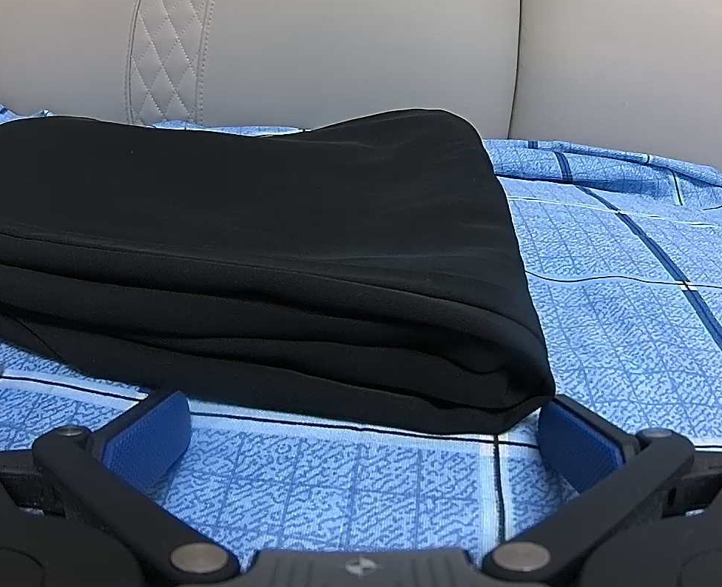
**Question:** Give me the range from the camera to the surface at [83, 341].
A: 77 mm B: 142 mm
**Answer:** B

**Question:** Give me the range from the camera to the surface at [331, 423].
A: 216 mm B: 131 mm
**Answer:** B

**Question:** Give me the range from the camera to the surface at [696, 374].
A: 632 mm B: 308 mm C: 150 mm
**Answer:** C

**Question:** Give me the range from the camera to the surface at [297, 275].
A: 133 mm B: 89 mm
**Answer:** A

**Question:** Give me the range from the camera to the surface at [372, 198].
A: 190 mm B: 124 mm
**Answer:** A

**Question:** Give me the range from the camera to the surface at [59, 273].
A: 238 mm B: 145 mm
**Answer:** B

**Question:** What's the depth to the surface at [478, 454]?
A: 122 mm B: 190 mm
**Answer:** A

